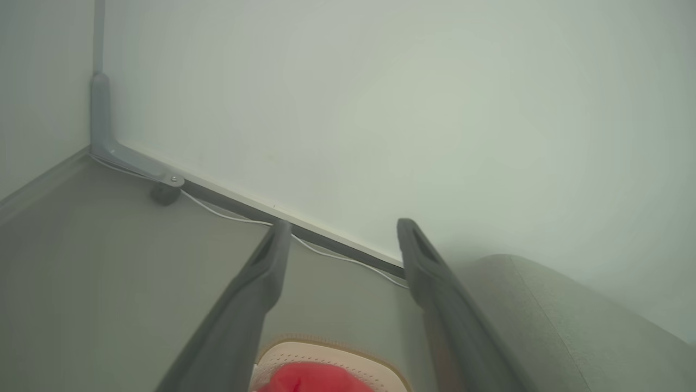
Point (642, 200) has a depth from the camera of 0.69 metres.
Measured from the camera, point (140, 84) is 0.54 metres away.
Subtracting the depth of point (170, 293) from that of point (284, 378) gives -0.08 metres.
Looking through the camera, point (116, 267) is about 0.49 metres away.
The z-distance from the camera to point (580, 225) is 0.76 metres.
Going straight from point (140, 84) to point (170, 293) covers 0.44 metres.
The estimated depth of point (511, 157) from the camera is 0.63 metres.
